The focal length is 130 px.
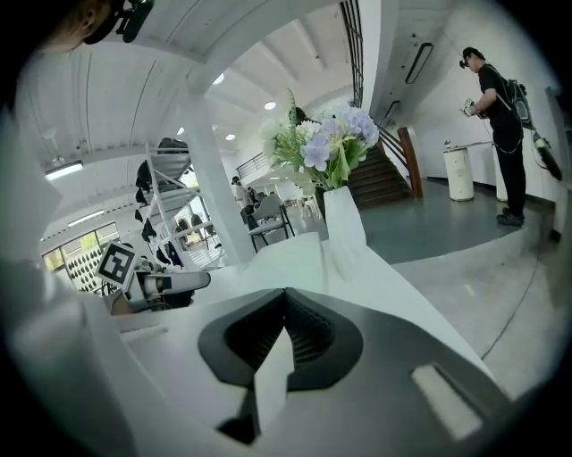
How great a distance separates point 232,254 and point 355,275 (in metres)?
1.377

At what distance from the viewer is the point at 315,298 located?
0.277ft

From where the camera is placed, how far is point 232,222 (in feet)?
4.555

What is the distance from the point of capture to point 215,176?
1.284m

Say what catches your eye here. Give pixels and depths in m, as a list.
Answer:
- white vase (344, 228): 0.251 m

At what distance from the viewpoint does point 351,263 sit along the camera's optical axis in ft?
0.875

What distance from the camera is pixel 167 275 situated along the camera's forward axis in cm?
16.5

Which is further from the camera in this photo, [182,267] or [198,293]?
[182,267]

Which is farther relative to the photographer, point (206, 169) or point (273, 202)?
point (273, 202)

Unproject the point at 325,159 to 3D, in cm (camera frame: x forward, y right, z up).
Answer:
(19.7, 6.2, 10.3)

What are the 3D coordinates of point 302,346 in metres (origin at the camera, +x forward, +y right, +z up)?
(0.076, 0.011, -0.087)

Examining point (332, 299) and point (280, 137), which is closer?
point (332, 299)

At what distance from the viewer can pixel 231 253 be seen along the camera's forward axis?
1408 mm

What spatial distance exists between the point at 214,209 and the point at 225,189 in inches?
9.66

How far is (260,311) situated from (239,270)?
1.819 feet

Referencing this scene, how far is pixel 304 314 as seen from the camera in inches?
3.01

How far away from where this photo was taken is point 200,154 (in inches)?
45.93

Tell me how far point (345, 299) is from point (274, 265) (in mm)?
215
